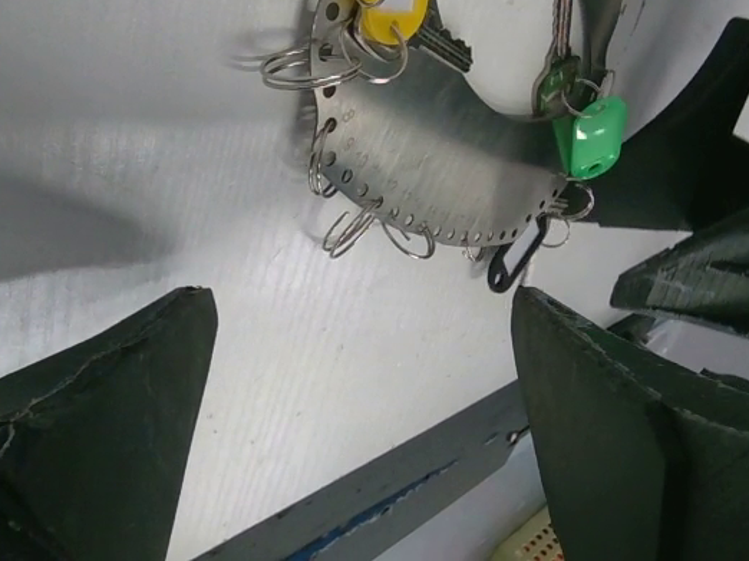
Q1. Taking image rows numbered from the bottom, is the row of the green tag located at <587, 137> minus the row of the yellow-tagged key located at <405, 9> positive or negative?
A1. negative

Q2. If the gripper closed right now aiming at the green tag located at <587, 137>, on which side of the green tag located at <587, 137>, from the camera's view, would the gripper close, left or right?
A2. left

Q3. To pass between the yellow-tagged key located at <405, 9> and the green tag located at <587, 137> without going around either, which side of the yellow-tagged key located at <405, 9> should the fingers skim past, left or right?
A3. right

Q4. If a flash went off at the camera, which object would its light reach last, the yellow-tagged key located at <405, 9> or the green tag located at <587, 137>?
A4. the green tag

